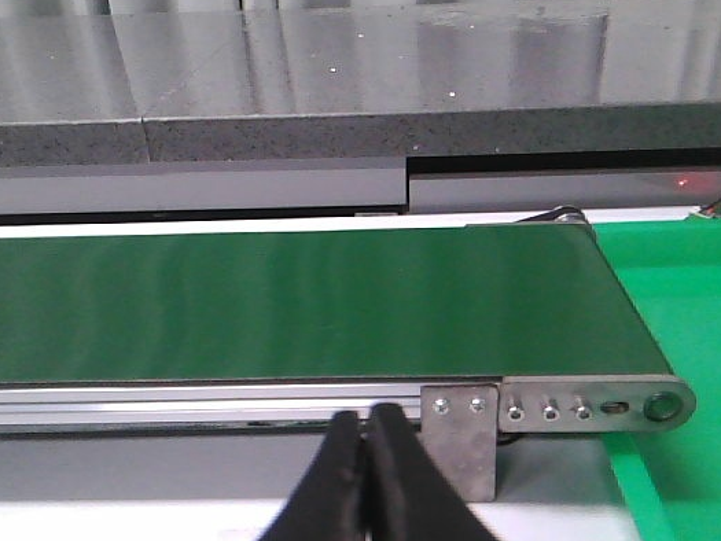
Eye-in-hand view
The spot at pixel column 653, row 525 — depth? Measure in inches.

10.6 inches

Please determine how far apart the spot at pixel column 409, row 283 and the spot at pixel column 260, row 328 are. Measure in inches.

3.3 inches

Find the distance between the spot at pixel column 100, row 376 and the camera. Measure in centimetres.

30.3 centimetres

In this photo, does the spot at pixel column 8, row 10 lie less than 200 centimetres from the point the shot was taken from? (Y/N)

Y

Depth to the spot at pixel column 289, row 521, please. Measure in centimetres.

7.9 centimetres

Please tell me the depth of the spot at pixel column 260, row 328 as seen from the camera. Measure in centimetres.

33.0 centimetres

